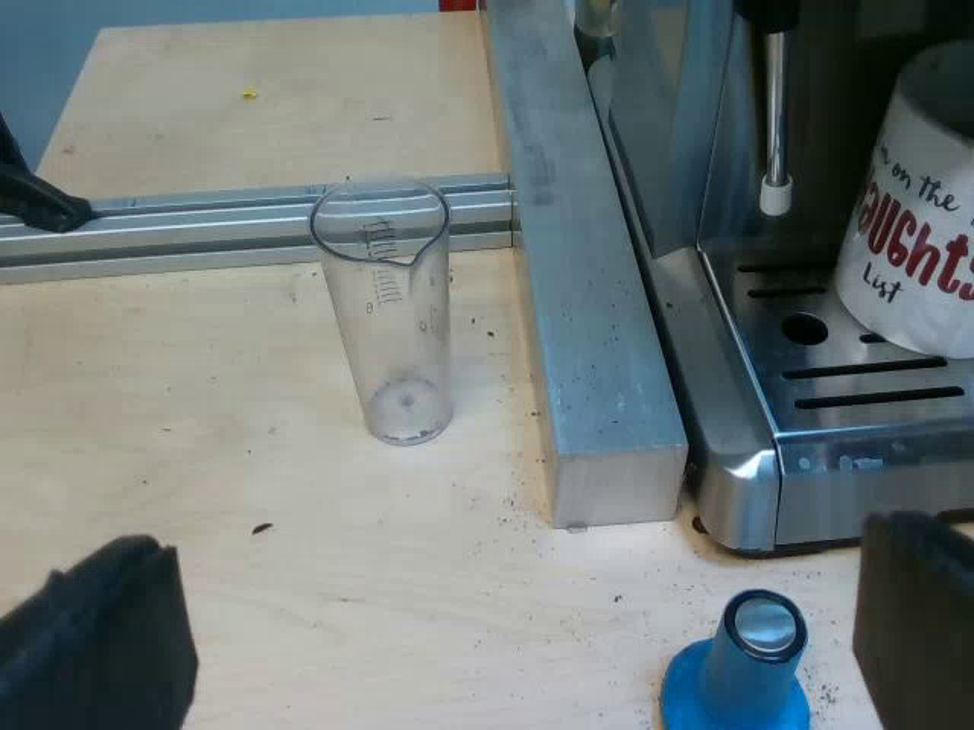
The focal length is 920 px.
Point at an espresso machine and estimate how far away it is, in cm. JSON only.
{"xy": [670, 152], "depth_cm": 38.6}
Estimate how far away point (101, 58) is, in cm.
63.0
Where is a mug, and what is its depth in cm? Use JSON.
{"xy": [913, 228], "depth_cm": 33.4}
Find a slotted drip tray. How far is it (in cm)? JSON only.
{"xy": [853, 388], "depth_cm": 35.2}
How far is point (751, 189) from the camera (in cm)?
39.3
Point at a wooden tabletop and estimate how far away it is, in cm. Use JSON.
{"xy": [229, 457], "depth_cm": 40.4}
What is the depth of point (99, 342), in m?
0.452
